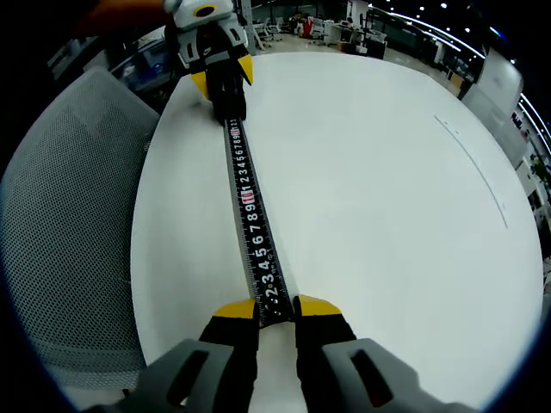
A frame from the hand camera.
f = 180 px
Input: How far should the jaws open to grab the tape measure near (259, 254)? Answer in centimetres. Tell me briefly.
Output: The tape measure near (259, 254) is approximately 2.7 centimetres in width.
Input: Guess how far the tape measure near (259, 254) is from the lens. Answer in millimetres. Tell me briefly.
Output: The z-distance from the camera to the tape measure near (259, 254) is 132 millimetres.
